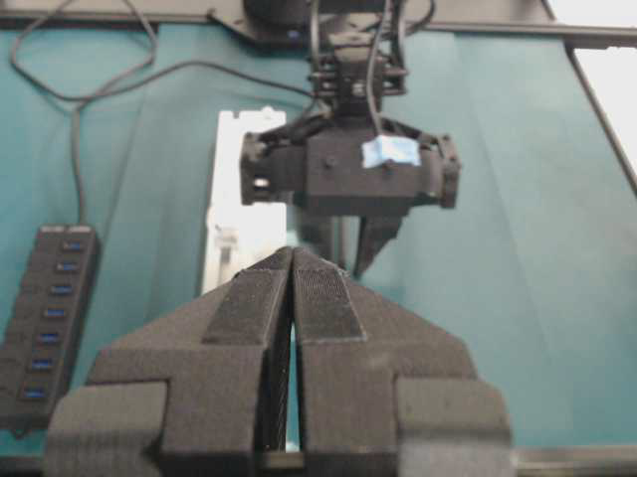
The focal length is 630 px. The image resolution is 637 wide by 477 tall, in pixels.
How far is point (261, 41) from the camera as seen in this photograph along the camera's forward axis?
54.8 centimetres

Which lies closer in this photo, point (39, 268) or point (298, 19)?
point (39, 268)

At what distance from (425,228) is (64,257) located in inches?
9.72

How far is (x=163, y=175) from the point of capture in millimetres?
485

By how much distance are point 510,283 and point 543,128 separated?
6.03 inches

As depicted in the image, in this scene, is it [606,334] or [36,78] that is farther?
[36,78]

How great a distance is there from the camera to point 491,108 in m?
0.538

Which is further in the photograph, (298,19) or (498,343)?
(298,19)

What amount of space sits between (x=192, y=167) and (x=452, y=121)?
205 millimetres

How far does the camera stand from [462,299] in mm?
436

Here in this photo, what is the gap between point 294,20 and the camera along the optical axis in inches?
21.61

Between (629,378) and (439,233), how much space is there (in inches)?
5.96

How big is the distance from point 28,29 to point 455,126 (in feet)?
1.205

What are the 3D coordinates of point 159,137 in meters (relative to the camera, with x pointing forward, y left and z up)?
(0.503, 0.100, 0.067)

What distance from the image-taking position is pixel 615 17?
59.7 centimetres

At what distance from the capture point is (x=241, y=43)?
0.557 meters

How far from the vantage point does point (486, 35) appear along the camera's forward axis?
583mm

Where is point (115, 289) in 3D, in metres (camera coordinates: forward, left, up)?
(0.431, 0.114, -0.041)

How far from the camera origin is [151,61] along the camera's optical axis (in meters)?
0.555

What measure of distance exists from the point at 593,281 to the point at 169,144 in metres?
0.315

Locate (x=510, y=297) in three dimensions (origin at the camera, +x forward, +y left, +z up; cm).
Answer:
(43.7, -14.4, -4.7)
